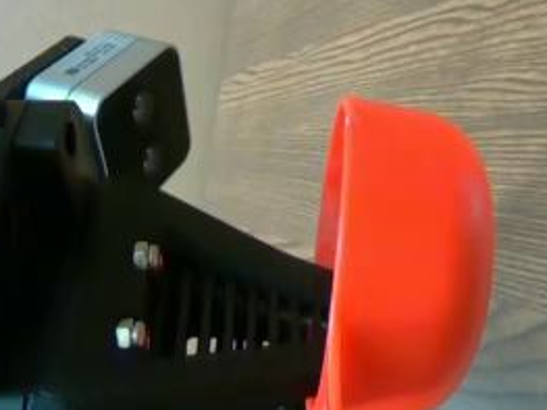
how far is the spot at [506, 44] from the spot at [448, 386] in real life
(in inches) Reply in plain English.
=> Measured point to point, the spot at [448, 386] and the spot at [506, 44] are 10.1 in apart.
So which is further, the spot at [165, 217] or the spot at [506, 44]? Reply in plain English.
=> For the spot at [165, 217] versus the spot at [506, 44], the deeper object is the spot at [506, 44].
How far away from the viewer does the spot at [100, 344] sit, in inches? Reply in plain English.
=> The z-distance from the camera to the spot at [100, 344] is 5.0 in.
